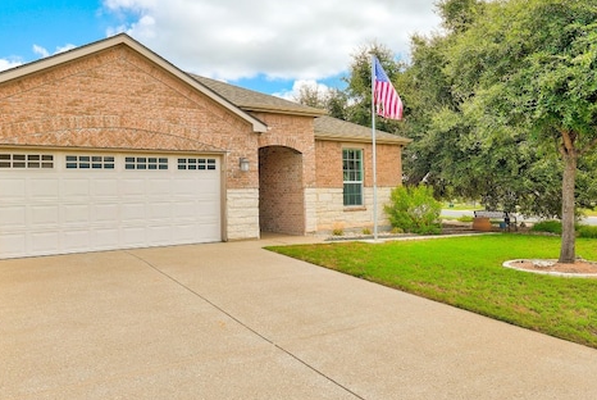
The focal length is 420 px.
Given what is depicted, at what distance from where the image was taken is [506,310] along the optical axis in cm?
578

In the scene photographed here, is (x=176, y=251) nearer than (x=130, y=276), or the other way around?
(x=130, y=276)

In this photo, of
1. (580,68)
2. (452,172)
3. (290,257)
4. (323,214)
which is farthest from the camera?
(452,172)

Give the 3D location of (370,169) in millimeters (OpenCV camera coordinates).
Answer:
(2813, -1198, 16556)

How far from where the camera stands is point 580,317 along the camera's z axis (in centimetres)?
555

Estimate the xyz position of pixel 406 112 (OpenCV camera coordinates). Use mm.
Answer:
(5783, -4749, 22695)

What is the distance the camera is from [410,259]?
962cm

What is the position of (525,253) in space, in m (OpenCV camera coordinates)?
(5.77, 1.35, 11.06)

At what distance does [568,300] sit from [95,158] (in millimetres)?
10292

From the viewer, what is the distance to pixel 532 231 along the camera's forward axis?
706 inches

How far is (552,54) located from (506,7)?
5.00 ft

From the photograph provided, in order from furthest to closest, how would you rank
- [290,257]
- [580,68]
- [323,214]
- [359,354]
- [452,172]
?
[452,172]
[323,214]
[290,257]
[580,68]
[359,354]

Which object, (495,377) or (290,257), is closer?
(495,377)

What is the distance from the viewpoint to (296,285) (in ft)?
23.7

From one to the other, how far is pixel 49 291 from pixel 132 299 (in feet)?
5.08

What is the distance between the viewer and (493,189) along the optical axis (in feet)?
61.0

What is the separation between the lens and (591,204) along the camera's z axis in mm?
16708

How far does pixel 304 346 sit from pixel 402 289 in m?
3.12

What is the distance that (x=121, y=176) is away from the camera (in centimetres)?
1071

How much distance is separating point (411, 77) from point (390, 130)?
2984mm

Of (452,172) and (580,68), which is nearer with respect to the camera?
(580,68)

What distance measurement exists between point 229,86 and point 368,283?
1047cm

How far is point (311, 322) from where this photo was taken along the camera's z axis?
5277 millimetres
